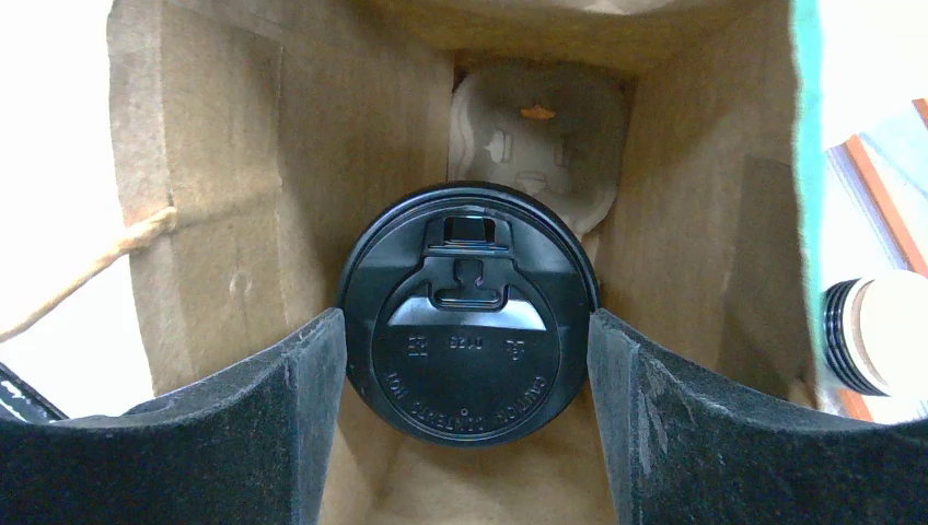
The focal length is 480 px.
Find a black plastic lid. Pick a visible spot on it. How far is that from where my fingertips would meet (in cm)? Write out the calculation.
Where the fingertips would meet: pixel (467, 318), depth: about 15.0 cm
Black plastic lid: pixel (468, 294), depth: about 14.3 cm
Forward = object depth - fingertip depth = 14.3 - 15.0 = -0.7 cm
Right of the fingertips: about 0.0 cm
Down from the fingertips: about -0.8 cm
Distance = sqrt(forward^2 + right^2 + down^2) = sqrt((-0.7)^2 + 0.0^2 + (-0.8)^2) = 1.1 cm
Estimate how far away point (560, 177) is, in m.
0.25
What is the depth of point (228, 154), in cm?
12.0
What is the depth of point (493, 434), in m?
0.15
